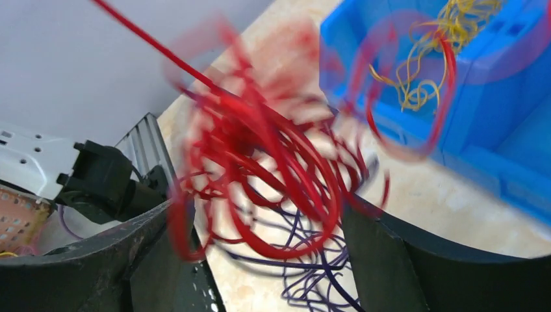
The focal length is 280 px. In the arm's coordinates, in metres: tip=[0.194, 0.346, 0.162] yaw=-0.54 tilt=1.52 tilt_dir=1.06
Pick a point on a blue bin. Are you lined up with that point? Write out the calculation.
Blue bin: pixel (511, 99)
Where the gripper would land if lowered straight down: (357, 267)
Offset right in the picture ≈ 0.151 m
Offset up in the picture ≈ 0.083 m
Picture right, in the arm's axes = (cos(yaw), sin(yaw)) = (cos(-0.54), sin(-0.54)) = (0.858, -0.514)
Picture up, in the arm's axes = (-sin(yaw), cos(yaw)) = (0.514, 0.858)
Move = offset right × picture right + offset up × picture up = 0.151 × (0.858, -0.514) + 0.083 × (0.514, 0.858) = (0.172, -0.006) m
New position = tip + move = (0.194, 0.346) + (0.172, -0.006) = (0.366, 0.340) m
Length of the move = √(0.172² + (-0.006)²) = 0.172 m
Lined up (within 0.02 m)? 0.172 ≥ 0.02, so no
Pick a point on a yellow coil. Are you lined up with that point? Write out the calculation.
Yellow coil: pixel (460, 22)
Where the gripper would land if lowered straight down: (357, 267)
Offset right in the picture ≈ 0.158 m
Offset up in the picture ≈ 0.200 m
Picture right, in the arm's axes = (cos(yaw), sin(yaw)) = (cos(-0.54), sin(-0.54)) = (0.858, -0.514)
Picture up, in the arm's axes = (-sin(yaw), cos(yaw)) = (0.514, 0.858)
Move = offset right × picture right + offset up × picture up = 0.158 × (0.858, -0.514) + 0.200 × (0.514, 0.858) = (0.238, 0.090) m
New position = tip + move = (0.194, 0.346) + (0.238, 0.090) = (0.432, 0.436) m
Length of the move = √(0.238² + 0.090²) = 0.254 m
Lined up (within 0.02 m)? 0.254 ≥ 0.02, so no
